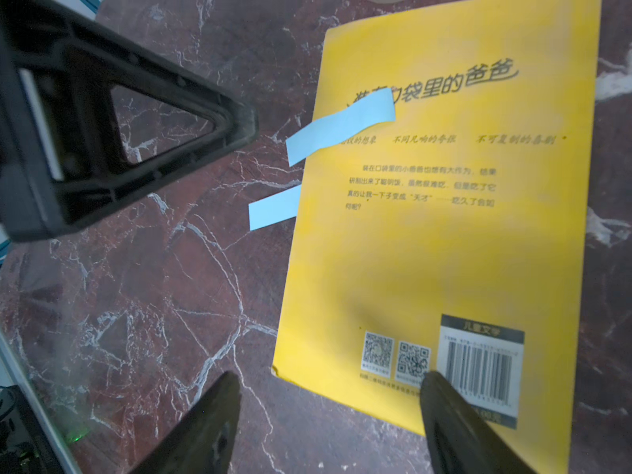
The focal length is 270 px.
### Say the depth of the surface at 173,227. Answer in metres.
0.247 m

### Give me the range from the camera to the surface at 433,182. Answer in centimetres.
13.5 cm

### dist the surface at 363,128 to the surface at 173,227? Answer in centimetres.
18.8 cm

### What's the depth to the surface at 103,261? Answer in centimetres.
28.8 cm

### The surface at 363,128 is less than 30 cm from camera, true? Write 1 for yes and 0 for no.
1

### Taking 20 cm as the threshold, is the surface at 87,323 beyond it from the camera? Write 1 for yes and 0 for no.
1

